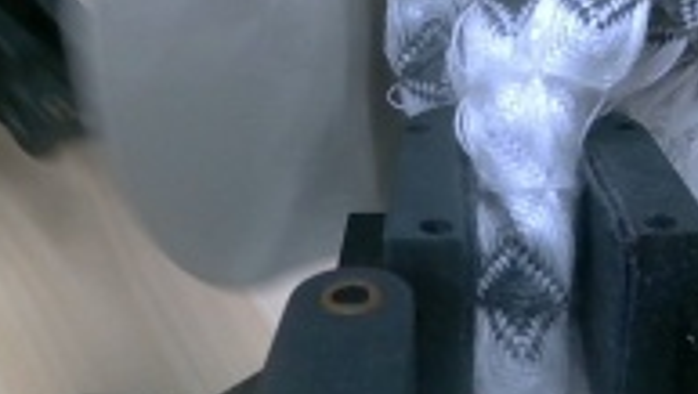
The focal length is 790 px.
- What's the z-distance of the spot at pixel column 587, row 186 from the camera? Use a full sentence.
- The camera is separated from the spot at pixel column 587, row 186 by 8.3 centimetres.
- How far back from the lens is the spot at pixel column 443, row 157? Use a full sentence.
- Along the camera's viewing axis, the spot at pixel column 443, row 157 is 8.8 centimetres out.
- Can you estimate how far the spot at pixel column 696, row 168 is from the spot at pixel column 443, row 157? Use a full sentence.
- The distance from the spot at pixel column 443, row 157 to the spot at pixel column 696, row 168 is 3.6 centimetres.
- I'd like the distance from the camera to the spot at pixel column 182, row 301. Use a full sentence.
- The distance between the lens and the spot at pixel column 182, row 301 is 23.5 centimetres.
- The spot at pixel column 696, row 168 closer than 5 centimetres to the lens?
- No.
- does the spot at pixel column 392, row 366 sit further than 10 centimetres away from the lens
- No.
